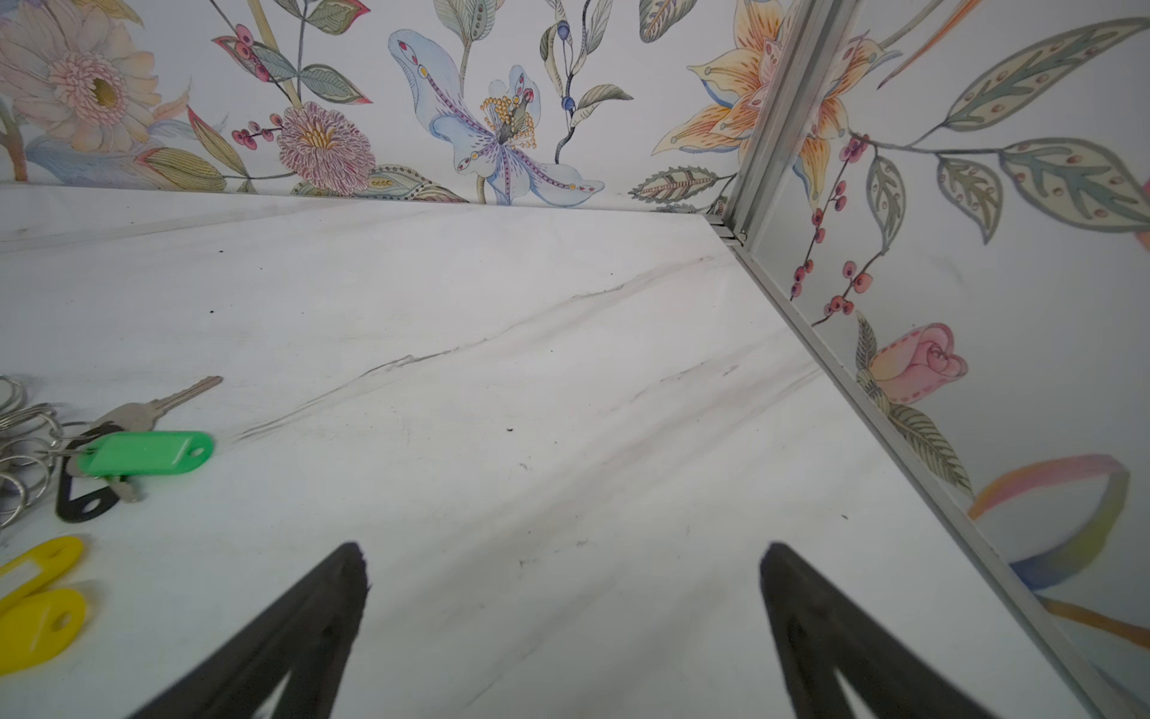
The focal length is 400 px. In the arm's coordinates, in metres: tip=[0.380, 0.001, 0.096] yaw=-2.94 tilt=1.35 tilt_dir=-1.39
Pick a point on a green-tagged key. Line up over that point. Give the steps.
Green-tagged key: pixel (126, 453)
Where the gripper would land: (534, 676)
Error right in the picture ~ -0.193 m
Error up in the picture ~ 0.073 m
Picture right, in the arm's axes = (cos(yaw), sin(yaw)) = (cos(-2.94), sin(-2.94)) = (-0.980, -0.200)
Picture up, in the arm's axes = (-sin(yaw), cos(yaw)) = (0.200, -0.980)
Move = error right * picture right + error up * picture up = -0.193 * (-0.980, -0.200) + 0.073 * (0.200, -0.980) = (0.204, -0.033) m
New position = tip + move = (0.380, 0.001) + (0.204, -0.033) = (0.584, -0.032) m
Distance to move = sqrt(0.204**2 + (-0.033)**2) = 0.207 m
Already lined up (within 0.02 m)? 0.207 >= 0.02, so no
